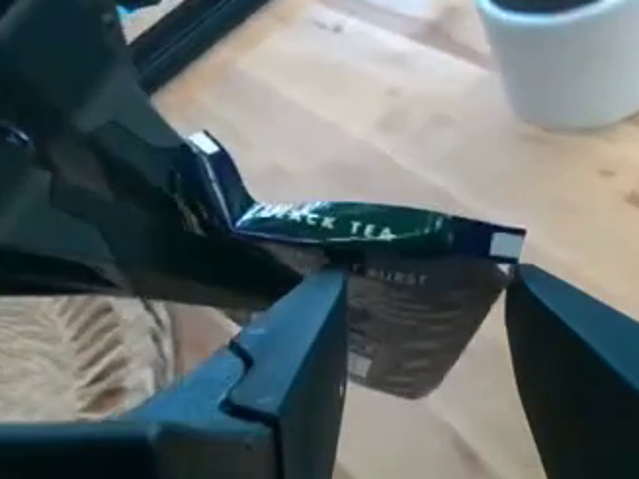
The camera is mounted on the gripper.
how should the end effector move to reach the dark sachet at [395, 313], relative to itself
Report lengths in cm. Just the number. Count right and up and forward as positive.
[-0.8, -1.0, +0.8]
